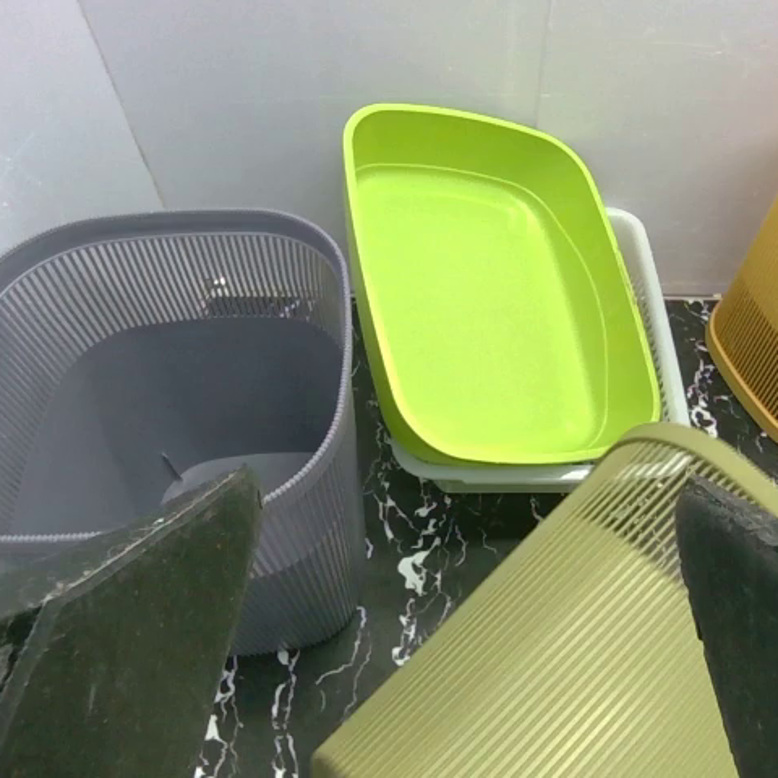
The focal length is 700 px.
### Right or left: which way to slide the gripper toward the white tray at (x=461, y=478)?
left

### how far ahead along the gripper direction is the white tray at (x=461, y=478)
22.9 centimeters

